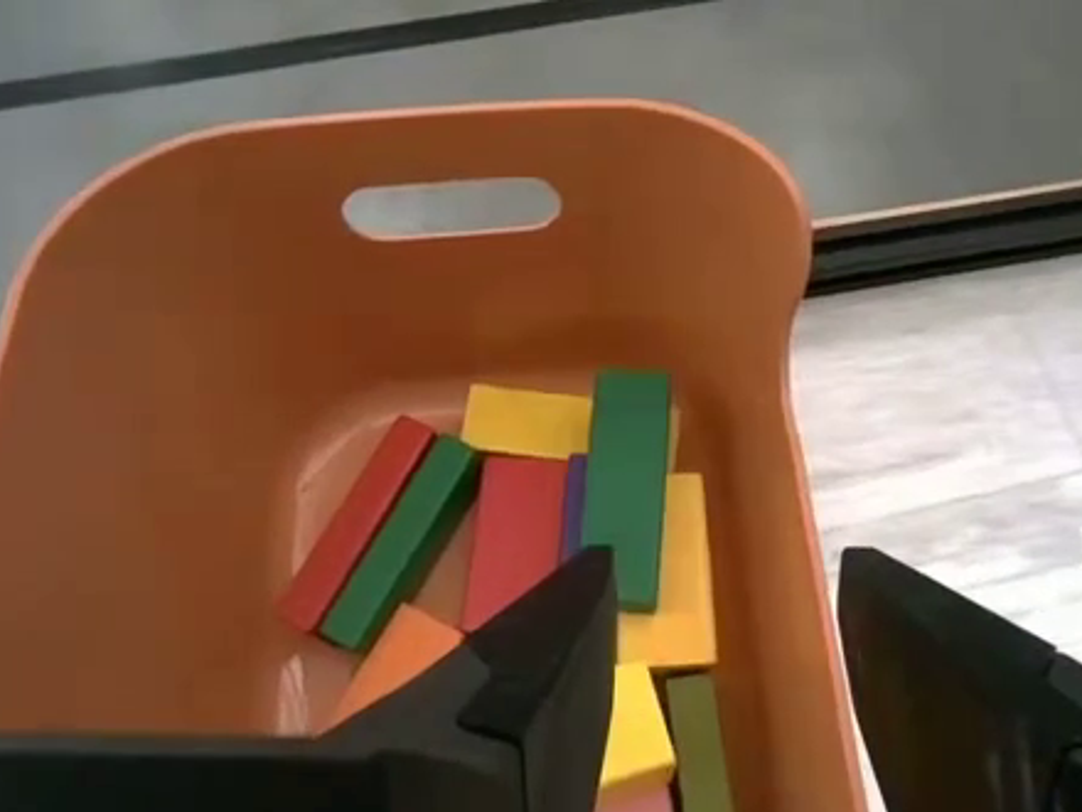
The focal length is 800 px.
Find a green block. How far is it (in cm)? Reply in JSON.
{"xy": [394, 564], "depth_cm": 25.4}
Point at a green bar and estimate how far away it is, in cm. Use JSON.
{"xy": [689, 690], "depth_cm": 23.4}
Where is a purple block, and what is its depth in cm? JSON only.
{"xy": [581, 458], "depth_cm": 26.6}
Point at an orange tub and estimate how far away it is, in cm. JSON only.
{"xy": [225, 333], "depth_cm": 23.4}
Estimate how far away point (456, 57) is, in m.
1.502
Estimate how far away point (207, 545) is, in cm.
23.8
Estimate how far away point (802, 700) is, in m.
0.206
